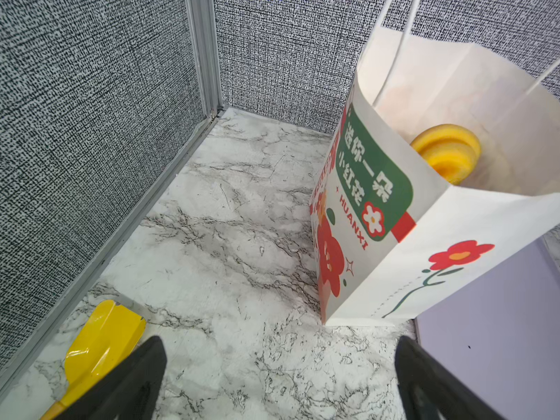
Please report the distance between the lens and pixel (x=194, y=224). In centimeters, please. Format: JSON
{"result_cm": 39}

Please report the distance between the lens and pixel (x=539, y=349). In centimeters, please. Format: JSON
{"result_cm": 33}

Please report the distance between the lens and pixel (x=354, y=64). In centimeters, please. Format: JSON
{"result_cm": 50}

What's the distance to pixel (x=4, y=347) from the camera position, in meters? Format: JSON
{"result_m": 0.29}

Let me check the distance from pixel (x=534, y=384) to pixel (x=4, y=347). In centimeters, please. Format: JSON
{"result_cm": 69}

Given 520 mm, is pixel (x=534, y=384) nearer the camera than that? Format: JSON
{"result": true}

